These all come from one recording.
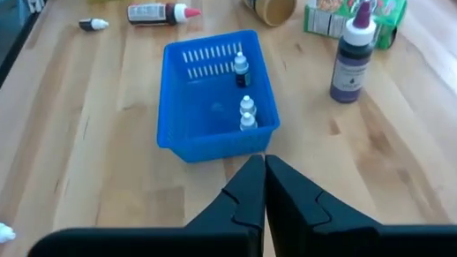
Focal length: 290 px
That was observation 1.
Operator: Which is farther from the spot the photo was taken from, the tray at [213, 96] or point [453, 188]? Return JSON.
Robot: {"answer": "tray at [213, 96]"}
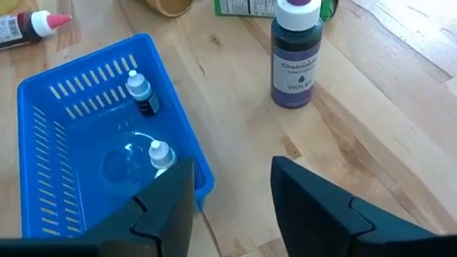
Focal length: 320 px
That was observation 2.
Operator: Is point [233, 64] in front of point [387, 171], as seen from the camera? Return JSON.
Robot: {"answer": false}
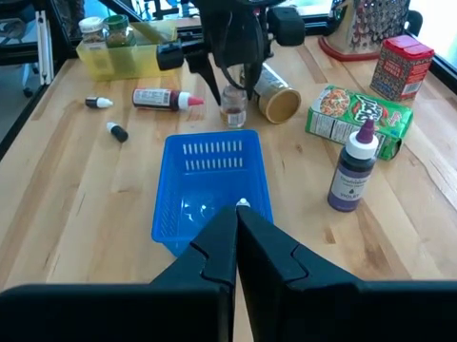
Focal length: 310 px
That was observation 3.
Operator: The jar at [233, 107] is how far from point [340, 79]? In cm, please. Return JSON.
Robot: {"answer_cm": 24.1}
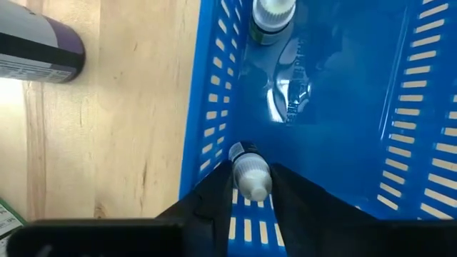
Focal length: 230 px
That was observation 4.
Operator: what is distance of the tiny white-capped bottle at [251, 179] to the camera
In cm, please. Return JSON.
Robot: {"answer_cm": 9.3}
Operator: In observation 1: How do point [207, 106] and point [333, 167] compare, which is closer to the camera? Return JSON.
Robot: {"answer": "point [333, 167]"}
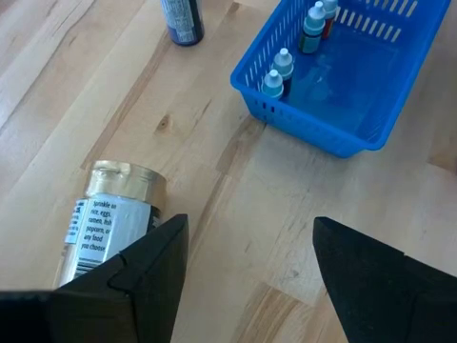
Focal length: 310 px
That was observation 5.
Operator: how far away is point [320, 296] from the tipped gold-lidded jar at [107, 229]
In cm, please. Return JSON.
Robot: {"answer_cm": 15.5}
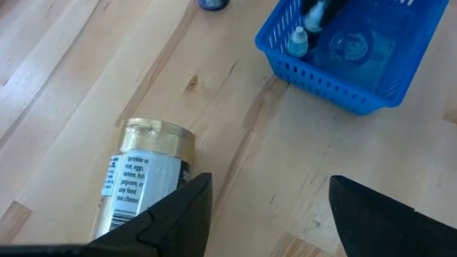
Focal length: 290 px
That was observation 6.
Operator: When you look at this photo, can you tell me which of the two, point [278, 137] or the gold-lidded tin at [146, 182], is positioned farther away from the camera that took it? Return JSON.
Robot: {"answer": "point [278, 137]"}
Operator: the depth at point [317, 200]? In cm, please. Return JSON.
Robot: {"answer_cm": 22.7}
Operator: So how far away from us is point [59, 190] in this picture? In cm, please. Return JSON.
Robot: {"answer_cm": 26.0}
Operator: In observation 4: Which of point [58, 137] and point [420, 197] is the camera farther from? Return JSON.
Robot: {"answer": "point [58, 137]"}
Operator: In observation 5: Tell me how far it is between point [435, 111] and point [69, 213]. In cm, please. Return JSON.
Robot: {"answer_cm": 32.1}
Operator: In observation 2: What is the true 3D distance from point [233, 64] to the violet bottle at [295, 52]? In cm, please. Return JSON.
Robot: {"answer_cm": 9.8}
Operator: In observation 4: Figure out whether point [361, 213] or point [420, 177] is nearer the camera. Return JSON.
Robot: {"answer": "point [361, 213]"}
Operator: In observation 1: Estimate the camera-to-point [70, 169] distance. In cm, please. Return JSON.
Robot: {"answer_cm": 33.4}
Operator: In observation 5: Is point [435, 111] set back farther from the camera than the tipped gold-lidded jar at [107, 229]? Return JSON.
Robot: {"answer": true}
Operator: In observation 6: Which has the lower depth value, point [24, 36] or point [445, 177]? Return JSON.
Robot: {"answer": "point [445, 177]"}
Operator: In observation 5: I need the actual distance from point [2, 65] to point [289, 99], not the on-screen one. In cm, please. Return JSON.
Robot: {"answer_cm": 29.0}
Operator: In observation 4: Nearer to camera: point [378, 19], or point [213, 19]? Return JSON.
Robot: {"answer": "point [213, 19]"}
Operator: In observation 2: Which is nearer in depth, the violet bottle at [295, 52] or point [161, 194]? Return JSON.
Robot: {"answer": "point [161, 194]"}
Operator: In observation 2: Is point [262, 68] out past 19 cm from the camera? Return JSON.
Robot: {"answer": true}
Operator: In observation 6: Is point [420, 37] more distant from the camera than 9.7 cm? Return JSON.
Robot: {"answer": true}
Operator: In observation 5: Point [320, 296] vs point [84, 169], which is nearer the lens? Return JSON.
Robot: {"answer": "point [320, 296]"}
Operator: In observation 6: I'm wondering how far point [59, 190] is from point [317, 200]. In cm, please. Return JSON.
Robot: {"answer_cm": 22.2}
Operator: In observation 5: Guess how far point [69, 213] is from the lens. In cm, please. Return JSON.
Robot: {"answer_cm": 25.2}
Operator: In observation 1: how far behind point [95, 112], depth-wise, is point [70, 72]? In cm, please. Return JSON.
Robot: {"answer_cm": 5.9}
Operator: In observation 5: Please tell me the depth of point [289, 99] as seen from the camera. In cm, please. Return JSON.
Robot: {"answer_cm": 27.5}
